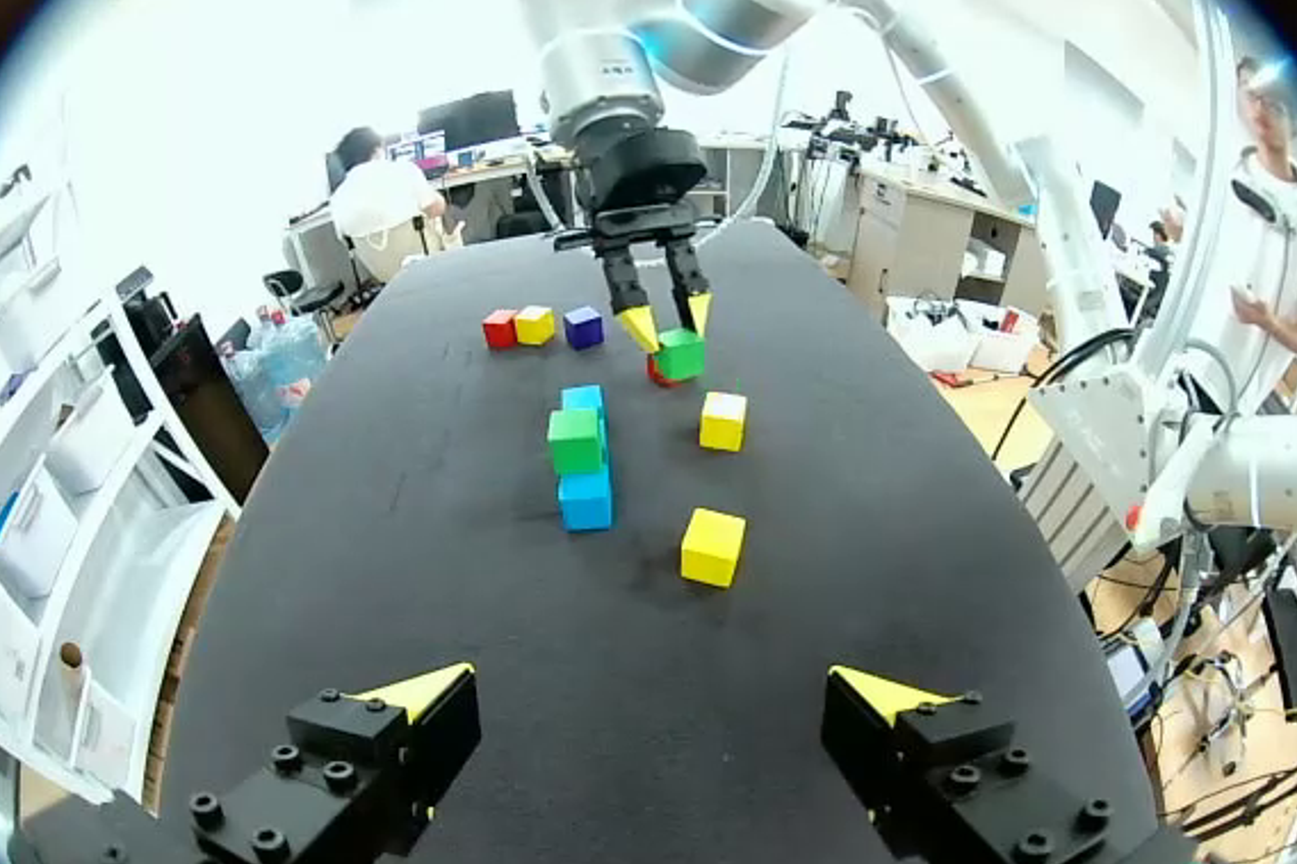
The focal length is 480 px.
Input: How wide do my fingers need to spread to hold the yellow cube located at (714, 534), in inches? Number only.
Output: 1.3
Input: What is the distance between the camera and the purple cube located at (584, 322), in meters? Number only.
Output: 0.447
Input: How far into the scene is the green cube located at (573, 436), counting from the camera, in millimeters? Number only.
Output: 285
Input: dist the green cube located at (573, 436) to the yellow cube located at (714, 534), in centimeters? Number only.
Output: 10.2
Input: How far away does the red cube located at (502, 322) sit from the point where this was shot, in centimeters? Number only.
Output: 45.9
